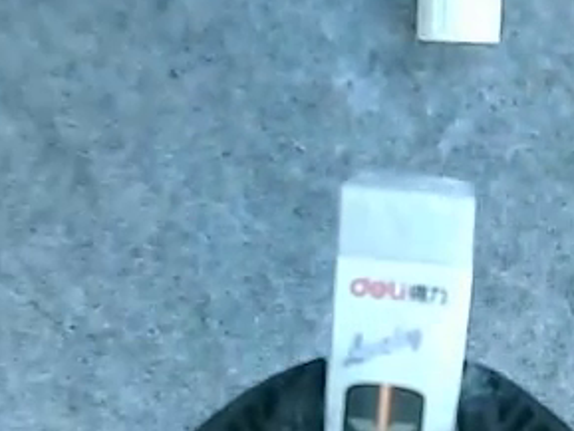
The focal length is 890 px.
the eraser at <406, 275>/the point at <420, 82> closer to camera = eraser at <406, 275>
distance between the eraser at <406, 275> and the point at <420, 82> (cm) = 12.0
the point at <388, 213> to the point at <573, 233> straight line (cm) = 12.9
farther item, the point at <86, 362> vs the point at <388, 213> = point at <86, 362>
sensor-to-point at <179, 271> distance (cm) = 24.3
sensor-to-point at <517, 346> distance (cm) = 23.4
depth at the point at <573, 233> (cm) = 22.7
